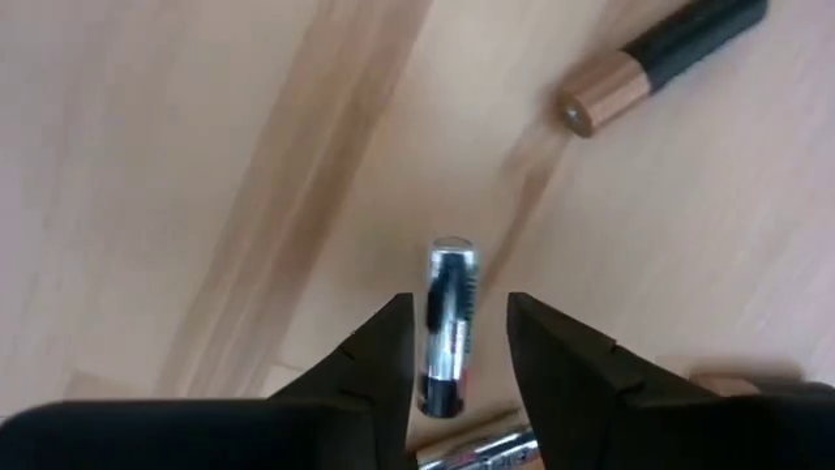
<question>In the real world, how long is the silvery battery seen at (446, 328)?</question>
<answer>4.9 cm</answer>
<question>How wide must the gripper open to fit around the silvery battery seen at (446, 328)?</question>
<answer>1.1 cm</answer>
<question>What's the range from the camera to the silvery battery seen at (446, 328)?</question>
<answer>10.6 cm</answer>
